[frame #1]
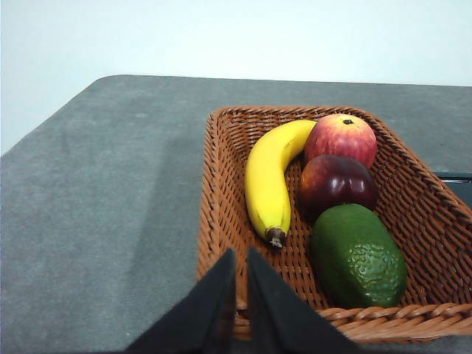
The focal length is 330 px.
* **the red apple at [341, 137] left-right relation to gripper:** right
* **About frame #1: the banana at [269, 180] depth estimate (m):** 0.289
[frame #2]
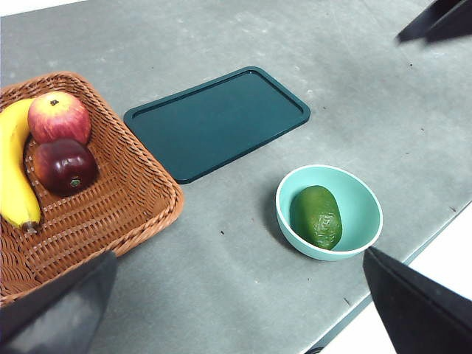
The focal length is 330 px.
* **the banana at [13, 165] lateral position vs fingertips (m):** 0.256 to the left
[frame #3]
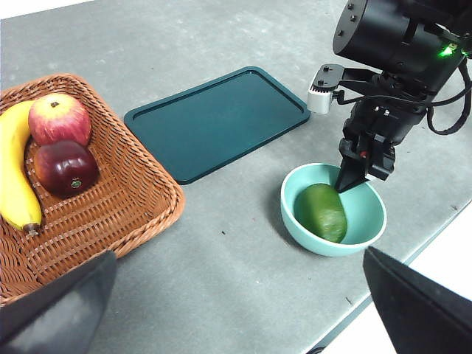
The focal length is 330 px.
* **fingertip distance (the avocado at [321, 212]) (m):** 0.277
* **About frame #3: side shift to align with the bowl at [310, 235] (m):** 0.071 to the right
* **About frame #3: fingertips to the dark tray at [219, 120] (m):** 0.412
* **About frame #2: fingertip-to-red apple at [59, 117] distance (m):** 0.359
